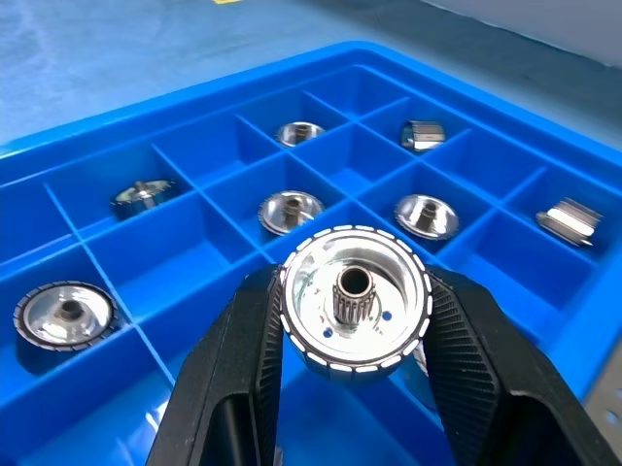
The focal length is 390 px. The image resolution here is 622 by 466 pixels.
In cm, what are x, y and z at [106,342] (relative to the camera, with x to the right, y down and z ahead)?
(-6.9, 3.8, 13.2)

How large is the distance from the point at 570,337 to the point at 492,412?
7.9cm

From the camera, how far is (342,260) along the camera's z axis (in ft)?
0.312

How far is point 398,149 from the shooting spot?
21.2 cm

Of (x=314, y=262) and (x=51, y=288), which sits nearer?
(x=314, y=262)

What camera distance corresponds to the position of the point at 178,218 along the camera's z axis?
0.603 ft

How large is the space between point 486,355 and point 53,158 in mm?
190

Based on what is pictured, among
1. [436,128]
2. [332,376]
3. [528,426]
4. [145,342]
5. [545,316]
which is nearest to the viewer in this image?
[528,426]

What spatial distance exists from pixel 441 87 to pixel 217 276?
0.569 feet

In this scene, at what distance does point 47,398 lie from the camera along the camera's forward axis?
0.127 m

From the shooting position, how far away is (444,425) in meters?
0.078

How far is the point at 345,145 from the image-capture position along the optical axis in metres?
0.232

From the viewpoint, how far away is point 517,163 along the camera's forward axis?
20.7 centimetres

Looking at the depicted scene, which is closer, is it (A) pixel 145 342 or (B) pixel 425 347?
(B) pixel 425 347

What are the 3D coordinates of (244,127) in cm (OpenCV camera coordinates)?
(-3.5, -6.1, 22.3)

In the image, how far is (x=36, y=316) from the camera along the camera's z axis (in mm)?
150

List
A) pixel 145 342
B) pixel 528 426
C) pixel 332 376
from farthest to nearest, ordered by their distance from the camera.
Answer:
pixel 145 342
pixel 332 376
pixel 528 426

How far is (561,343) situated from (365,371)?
7.8cm

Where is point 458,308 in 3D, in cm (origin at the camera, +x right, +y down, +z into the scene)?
(3.0, 1.5, 7.5)

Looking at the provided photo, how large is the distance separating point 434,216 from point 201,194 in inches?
4.58

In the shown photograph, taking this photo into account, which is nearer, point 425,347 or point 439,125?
point 425,347

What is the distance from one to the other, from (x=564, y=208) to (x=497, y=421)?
16.6 centimetres

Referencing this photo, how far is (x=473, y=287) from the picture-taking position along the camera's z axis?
8.0 centimetres
